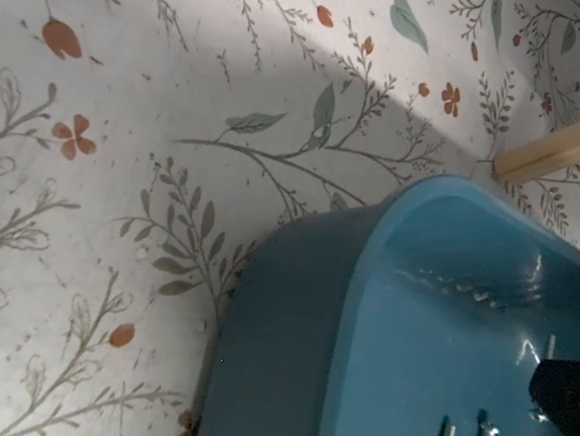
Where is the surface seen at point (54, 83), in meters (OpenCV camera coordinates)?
(-0.065, -0.035, 0.145)

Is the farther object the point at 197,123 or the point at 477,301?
the point at 477,301

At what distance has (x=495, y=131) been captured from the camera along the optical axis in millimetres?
300

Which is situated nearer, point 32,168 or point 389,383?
point 32,168

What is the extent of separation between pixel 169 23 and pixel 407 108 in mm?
122

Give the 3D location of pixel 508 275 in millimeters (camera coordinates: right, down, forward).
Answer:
(90, 21, 237)

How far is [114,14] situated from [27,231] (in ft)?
0.209

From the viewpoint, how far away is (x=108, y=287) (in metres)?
0.155

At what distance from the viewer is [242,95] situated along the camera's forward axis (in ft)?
0.614

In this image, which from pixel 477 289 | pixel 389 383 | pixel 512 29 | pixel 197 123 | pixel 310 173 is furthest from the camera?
pixel 512 29

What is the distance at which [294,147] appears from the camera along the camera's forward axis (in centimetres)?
20.3

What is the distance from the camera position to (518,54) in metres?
0.320

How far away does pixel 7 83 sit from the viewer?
13.6cm

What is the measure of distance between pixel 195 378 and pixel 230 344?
0.064 ft

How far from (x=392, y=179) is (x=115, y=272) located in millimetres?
130

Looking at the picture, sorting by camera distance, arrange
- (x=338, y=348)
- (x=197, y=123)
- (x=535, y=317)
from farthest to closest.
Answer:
(x=535, y=317), (x=197, y=123), (x=338, y=348)

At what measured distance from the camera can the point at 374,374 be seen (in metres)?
0.223

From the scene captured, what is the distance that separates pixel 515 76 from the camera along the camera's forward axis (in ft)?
1.042

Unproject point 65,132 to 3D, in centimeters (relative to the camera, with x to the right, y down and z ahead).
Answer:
(-6.2, -2.2, 14.7)

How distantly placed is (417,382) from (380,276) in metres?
0.048

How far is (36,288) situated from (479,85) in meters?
0.237

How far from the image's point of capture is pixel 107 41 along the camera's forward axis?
0.154 metres

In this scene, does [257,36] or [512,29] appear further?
[512,29]
